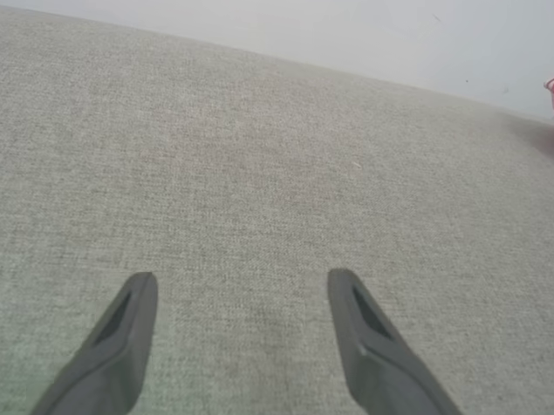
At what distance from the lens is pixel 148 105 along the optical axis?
0.721 feet

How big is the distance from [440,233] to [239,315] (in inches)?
4.25

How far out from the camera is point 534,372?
0.161 m

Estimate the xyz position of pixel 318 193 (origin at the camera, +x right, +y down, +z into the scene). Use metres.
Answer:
(0.018, -0.006, 0.198)

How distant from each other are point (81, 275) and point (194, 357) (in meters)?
0.047

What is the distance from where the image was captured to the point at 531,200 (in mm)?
247

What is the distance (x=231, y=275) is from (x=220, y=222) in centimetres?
2.6

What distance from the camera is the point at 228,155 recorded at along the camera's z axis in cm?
20.3

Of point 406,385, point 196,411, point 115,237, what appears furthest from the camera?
point 115,237

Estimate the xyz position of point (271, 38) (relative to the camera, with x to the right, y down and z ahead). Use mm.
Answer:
(-8, -214, 542)

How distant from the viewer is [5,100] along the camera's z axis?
0.195 metres

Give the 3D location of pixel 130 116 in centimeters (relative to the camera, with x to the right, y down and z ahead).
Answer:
(-7.3, -4.6, 20.8)

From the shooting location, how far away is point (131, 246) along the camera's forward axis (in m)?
0.151

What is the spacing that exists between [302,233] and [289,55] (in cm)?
43.9

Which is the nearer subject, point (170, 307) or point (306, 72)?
point (170, 307)

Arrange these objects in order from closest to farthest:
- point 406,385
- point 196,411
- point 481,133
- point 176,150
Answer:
point 406,385 → point 196,411 → point 176,150 → point 481,133

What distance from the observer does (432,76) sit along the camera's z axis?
2.029 ft

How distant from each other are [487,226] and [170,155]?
0.514 ft

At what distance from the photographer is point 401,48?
582mm

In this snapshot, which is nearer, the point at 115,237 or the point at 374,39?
the point at 115,237

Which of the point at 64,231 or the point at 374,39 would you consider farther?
the point at 374,39

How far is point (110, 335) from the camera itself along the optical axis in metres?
0.079

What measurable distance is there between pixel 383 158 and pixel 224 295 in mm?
131
